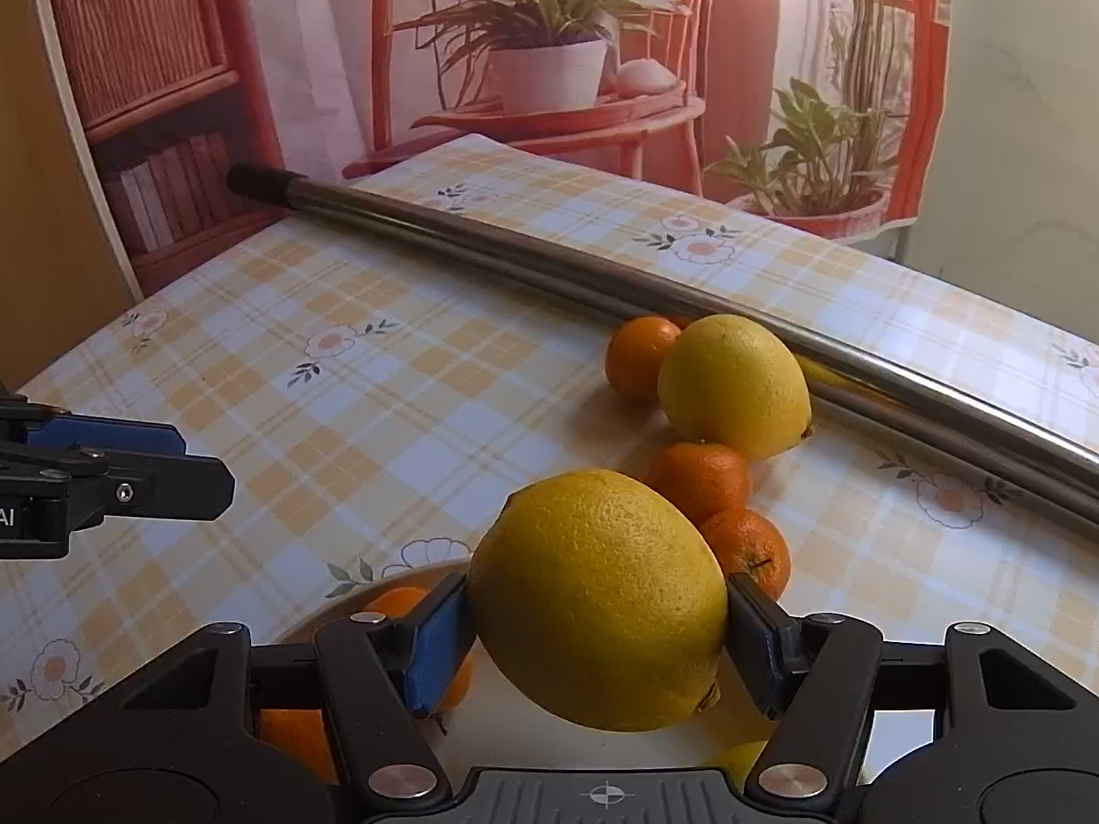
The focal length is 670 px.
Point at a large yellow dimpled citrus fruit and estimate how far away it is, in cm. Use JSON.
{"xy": [596, 594], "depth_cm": 11.3}
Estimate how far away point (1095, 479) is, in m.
0.219
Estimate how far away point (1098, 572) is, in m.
0.212
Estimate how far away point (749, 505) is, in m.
0.254
